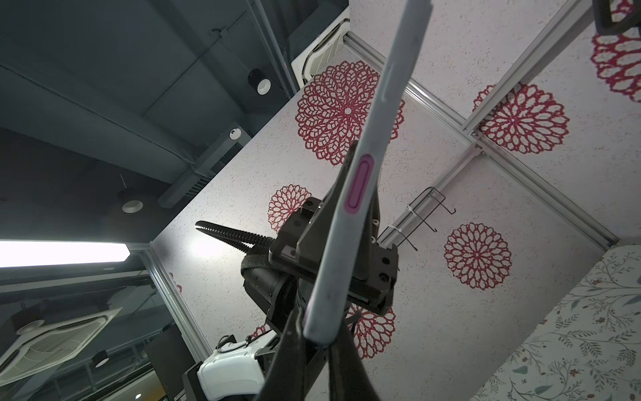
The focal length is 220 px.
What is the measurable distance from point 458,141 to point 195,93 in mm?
2945

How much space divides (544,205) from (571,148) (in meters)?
0.186

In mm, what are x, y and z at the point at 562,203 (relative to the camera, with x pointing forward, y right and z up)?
(592, 645, -21)

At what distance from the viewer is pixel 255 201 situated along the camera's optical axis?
2.575 ft

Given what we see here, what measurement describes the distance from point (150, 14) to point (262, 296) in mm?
2778

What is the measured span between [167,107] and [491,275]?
3181mm

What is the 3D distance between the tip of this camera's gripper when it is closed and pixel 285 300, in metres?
0.165

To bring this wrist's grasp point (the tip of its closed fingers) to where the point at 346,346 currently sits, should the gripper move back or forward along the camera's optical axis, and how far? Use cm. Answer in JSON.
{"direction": "back", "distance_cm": 2.2}

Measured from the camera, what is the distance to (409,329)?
62.2 cm

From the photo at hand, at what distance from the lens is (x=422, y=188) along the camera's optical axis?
2.269 feet

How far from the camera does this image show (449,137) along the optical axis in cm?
70.5

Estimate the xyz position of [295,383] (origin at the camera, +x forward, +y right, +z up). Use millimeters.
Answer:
(60, -6, -47)

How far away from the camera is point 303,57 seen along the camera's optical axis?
2480 millimetres

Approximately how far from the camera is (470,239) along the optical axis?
0.640m

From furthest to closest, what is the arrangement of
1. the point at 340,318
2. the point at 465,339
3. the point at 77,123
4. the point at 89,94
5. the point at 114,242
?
1. the point at 89,94
2. the point at 77,123
3. the point at 114,242
4. the point at 465,339
5. the point at 340,318

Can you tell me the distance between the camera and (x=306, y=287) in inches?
7.78

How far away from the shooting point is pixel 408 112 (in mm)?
749

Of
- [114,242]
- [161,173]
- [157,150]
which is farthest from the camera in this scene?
[161,173]

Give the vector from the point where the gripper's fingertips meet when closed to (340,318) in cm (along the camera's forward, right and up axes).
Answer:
(-2.0, 0.8, 1.2)

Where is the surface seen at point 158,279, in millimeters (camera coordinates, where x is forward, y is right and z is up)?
(769, -553, -273)

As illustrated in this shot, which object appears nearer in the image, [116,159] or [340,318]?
[340,318]

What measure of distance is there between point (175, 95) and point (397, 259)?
313.0cm

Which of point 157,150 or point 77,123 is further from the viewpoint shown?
point 157,150

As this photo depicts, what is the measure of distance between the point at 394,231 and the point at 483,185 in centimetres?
29.5

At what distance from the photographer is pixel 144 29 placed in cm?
203.1

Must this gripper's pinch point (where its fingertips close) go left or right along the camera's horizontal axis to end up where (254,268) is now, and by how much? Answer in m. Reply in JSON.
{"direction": "left", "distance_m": 0.072}

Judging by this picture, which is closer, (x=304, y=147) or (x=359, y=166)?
(x=359, y=166)
